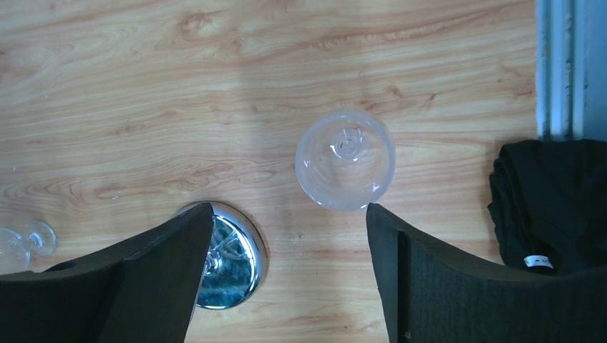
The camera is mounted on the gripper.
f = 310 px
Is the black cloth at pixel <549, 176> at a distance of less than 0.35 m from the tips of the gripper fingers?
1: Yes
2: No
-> 1
